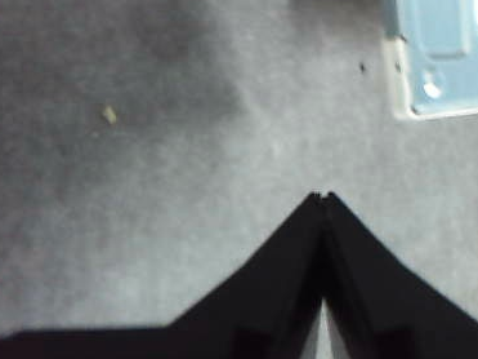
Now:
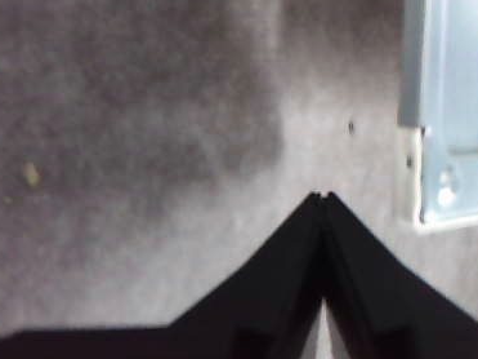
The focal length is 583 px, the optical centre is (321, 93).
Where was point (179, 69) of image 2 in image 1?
[210, 27]
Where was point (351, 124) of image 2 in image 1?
[361, 65]
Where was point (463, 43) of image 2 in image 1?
out of view
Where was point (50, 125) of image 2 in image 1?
[118, 77]
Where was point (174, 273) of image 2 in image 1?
[229, 192]
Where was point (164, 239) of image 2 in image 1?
[217, 165]
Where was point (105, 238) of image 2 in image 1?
[171, 164]
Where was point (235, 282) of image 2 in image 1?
on the gripper
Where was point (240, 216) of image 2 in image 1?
[276, 145]
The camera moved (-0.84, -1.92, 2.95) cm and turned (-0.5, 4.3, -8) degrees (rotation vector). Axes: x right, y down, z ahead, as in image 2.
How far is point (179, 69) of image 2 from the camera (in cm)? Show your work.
In image 1: (210, 27)
Lens distortion: small
With the camera's turn undone = (210, 27) rotated by (0.5, -4.3, 8) degrees = (175, 3)
Shift in y = 3 - 69 = -66 px
Pixels from centre = 3 - 93 = -90 px
Depth = (focal length × move down - pixels from centre × move ahead) / shift = (583 × (-1.92) - (-90) × 2.95) / (-66) = (-1119.36 - (-265.5)) / (-66) = -853.86 / (-66) = 12.9 cm
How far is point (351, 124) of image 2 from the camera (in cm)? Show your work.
In image 1: (361, 65)
Lens distortion: small
With the camera's turn undone = (361, 65) rotated by (0.5, -4.3, 8) degrees = (321, 63)
Shift in y = 63 - 124 = -61 px
Pixels from centre = 63 - 93 = -30 px
Depth = (focal length × move down - pixels from centre × move ahead) / shift = (583 × (-1.92) - (-30) × 2.95) / (-61) = (-1119.36 - (-88.5)) / (-61) = -1030.86 / (-61) = 16.9 cm
